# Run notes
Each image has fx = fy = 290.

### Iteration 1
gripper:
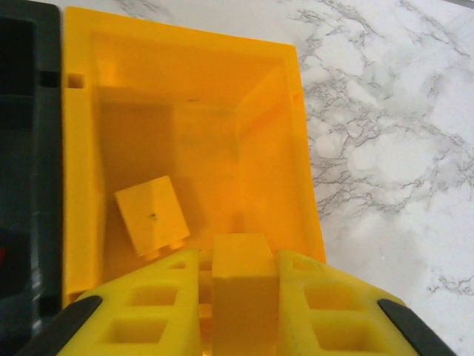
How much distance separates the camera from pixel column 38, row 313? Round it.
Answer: 11 cm.
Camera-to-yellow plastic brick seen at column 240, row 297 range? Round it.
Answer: 7 cm.
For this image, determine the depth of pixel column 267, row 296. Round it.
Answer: 6 cm.

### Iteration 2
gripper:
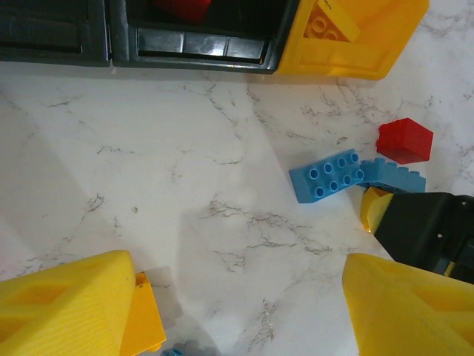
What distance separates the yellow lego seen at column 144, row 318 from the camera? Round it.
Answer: 17 cm.
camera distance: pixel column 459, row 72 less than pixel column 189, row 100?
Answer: No.
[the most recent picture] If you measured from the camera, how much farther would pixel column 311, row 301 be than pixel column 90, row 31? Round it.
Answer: 9 cm.

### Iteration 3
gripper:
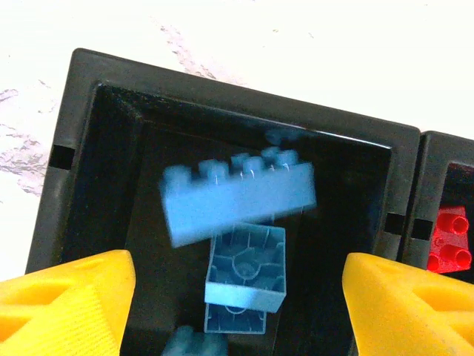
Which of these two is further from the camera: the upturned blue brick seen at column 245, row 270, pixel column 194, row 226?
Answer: The upturned blue brick seen at column 245, row 270.
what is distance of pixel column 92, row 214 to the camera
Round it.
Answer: 11 cm.
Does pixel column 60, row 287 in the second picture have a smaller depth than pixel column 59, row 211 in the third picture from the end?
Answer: Yes.

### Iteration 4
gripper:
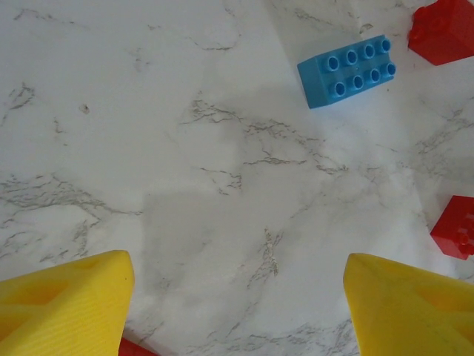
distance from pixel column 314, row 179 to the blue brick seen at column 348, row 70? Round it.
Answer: 7 cm.

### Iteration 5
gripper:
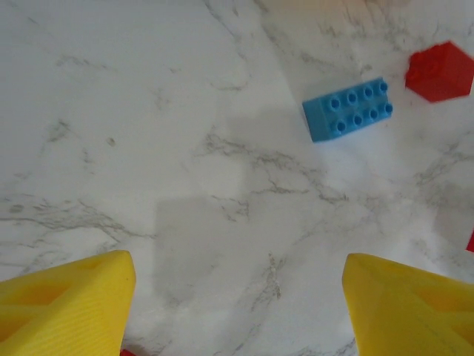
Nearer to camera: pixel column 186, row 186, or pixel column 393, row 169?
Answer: Pixel column 186, row 186.
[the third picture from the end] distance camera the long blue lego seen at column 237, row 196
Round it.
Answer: 12 cm.
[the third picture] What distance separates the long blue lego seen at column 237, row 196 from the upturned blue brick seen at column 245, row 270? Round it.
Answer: 4 cm.
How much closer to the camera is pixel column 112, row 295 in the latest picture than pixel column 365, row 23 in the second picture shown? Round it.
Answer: 20 cm.
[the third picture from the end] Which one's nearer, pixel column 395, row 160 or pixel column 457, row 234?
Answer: Pixel column 395, row 160.
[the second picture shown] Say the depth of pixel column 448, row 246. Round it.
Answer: 19 cm.
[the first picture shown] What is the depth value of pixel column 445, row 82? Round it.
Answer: 35 cm.
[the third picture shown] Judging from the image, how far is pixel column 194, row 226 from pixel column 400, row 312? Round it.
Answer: 8 cm.
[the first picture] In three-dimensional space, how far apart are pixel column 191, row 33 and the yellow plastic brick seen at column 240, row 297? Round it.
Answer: 13 cm.
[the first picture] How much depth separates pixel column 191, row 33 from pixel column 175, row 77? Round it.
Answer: 3 cm.
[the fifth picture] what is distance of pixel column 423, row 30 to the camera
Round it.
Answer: 26 cm.
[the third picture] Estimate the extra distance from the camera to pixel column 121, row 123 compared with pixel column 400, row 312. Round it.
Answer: 5 cm.
